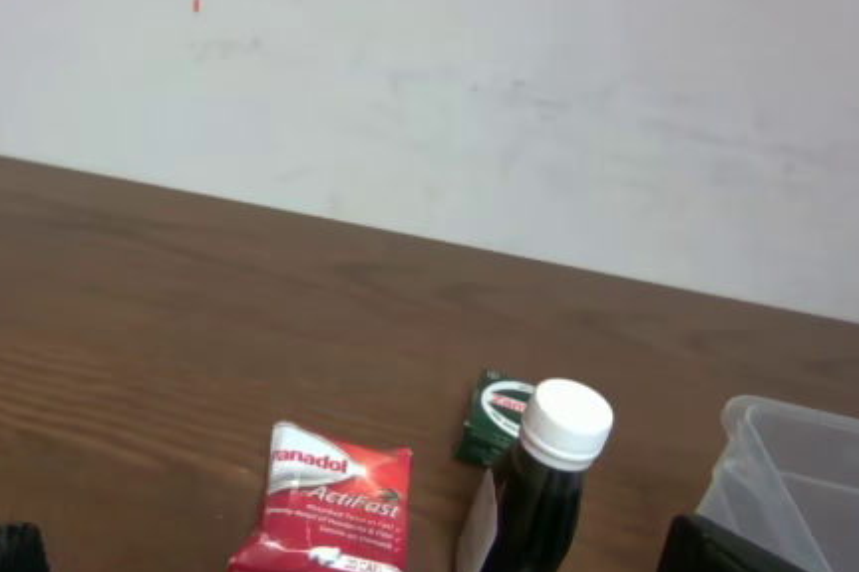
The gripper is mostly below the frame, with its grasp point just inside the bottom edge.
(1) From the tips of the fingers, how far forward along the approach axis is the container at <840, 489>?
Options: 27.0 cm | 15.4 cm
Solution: 15.4 cm
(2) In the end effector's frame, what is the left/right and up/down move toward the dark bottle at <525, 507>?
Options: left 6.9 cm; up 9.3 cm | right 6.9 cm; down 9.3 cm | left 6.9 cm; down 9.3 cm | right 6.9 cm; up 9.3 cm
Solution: right 6.9 cm; down 9.3 cm
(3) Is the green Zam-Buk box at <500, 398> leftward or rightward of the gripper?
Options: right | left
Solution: right
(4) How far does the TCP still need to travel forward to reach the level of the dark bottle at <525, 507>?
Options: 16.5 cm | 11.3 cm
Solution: 11.3 cm
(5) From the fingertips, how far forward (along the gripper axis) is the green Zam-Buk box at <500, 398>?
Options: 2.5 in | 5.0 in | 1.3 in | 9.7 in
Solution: 9.7 in
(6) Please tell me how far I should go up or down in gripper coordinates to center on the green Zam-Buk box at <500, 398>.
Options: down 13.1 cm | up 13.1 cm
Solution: down 13.1 cm
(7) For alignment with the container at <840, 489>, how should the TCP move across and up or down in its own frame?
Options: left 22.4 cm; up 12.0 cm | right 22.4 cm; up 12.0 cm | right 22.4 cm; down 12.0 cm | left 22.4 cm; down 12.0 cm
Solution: right 22.4 cm; down 12.0 cm
